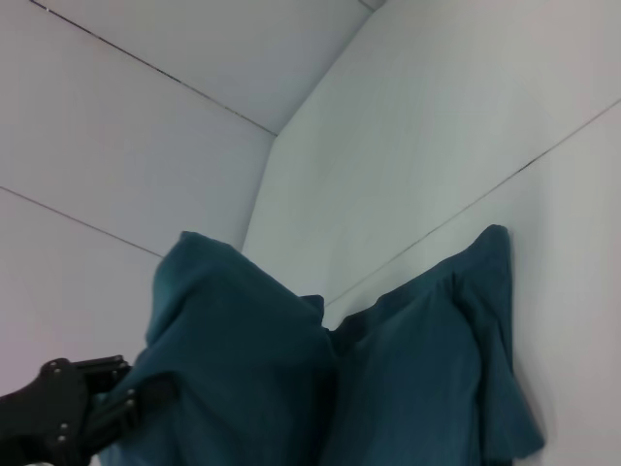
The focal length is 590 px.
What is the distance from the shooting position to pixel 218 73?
118.1 centimetres

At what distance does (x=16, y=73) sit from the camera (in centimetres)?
103.4

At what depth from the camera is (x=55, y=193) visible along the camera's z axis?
1.006 metres

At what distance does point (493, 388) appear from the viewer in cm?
36.8

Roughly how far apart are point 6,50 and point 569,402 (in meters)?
1.071

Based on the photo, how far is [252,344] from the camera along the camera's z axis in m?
0.458

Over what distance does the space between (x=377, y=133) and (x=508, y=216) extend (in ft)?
1.171

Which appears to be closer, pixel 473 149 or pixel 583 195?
pixel 583 195

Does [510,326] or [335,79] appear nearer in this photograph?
[510,326]

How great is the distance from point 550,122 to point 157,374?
33.9 centimetres

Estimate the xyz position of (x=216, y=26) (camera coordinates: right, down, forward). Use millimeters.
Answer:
(-184, -387, 1094)

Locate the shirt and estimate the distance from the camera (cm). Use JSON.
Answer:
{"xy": [408, 369], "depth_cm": 44.1}

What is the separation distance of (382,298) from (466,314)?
0.131 m

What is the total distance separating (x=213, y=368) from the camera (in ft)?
1.412

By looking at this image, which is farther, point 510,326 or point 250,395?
point 250,395

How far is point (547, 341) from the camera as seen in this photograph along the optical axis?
0.349 metres

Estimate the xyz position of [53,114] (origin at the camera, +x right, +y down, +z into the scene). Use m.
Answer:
(-0.463, -0.215, 1.047)

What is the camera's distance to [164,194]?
43.74 inches
